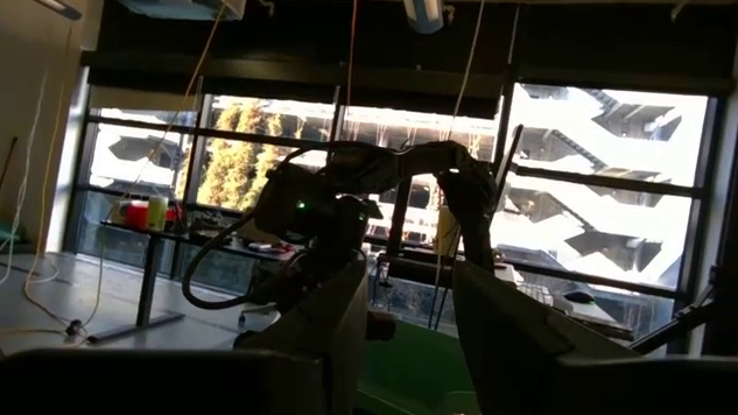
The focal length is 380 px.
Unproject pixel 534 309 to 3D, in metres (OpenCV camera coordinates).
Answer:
(0.033, 0.020, 0.073)

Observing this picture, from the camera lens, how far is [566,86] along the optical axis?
2.920 m

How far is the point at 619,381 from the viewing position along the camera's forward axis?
0.042 m

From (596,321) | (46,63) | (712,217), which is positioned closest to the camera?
(596,321)

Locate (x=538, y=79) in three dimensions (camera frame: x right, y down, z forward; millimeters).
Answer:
(1321, -997, 2923)

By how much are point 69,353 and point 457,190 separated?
62.1 centimetres

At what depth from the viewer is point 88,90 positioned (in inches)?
152.91

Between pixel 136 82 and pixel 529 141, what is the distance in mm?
3740

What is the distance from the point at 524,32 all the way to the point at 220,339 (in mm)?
3296

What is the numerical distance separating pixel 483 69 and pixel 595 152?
108.8cm

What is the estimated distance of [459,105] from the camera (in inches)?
122.86

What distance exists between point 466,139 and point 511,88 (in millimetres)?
523

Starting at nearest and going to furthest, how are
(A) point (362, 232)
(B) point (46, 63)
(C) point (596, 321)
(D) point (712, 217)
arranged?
(A) point (362, 232)
(C) point (596, 321)
(D) point (712, 217)
(B) point (46, 63)

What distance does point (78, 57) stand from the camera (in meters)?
3.717

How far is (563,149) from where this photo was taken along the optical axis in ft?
9.678

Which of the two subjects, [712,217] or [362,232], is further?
[712,217]

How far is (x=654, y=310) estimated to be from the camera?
2.752 meters

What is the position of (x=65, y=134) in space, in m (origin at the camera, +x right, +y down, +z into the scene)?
(-2.957, -0.711, 3.696)

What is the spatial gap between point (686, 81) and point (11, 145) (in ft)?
18.201

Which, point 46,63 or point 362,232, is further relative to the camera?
point 46,63

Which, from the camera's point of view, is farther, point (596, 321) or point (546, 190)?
point (546, 190)

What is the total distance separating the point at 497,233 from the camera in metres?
3.056

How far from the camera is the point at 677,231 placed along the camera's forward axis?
9.017ft
